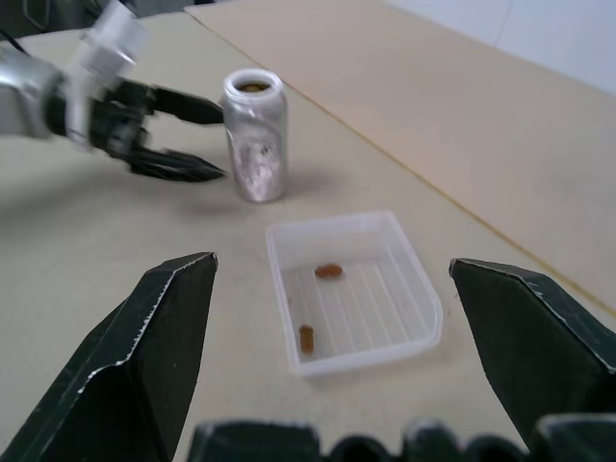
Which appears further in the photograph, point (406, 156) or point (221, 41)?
point (221, 41)

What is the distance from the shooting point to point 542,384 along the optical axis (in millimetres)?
68

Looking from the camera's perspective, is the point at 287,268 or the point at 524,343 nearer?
the point at 524,343

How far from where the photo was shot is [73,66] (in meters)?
0.273

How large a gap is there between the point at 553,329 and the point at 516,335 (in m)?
0.011

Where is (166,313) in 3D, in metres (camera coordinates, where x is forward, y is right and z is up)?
(0.068, -0.025, -0.015)

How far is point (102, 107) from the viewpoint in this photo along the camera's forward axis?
0.282m

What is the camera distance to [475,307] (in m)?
0.091

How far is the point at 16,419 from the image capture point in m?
0.222

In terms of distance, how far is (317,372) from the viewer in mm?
249

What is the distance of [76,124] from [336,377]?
258 millimetres

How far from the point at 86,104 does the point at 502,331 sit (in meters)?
0.304

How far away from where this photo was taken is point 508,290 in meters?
0.078

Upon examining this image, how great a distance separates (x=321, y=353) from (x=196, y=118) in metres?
0.236

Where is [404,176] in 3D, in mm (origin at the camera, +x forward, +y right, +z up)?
(396, 106, 57)

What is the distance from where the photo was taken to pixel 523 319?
73 mm

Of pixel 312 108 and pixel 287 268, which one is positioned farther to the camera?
pixel 312 108

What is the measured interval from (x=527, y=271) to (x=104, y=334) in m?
0.082

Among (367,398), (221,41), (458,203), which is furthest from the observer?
(221,41)

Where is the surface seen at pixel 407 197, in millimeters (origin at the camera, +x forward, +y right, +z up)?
(372, 103, 33)

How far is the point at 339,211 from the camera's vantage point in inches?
13.98

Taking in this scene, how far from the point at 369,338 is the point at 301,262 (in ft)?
0.265

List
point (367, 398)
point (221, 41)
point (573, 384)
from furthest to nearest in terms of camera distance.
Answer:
1. point (221, 41)
2. point (367, 398)
3. point (573, 384)
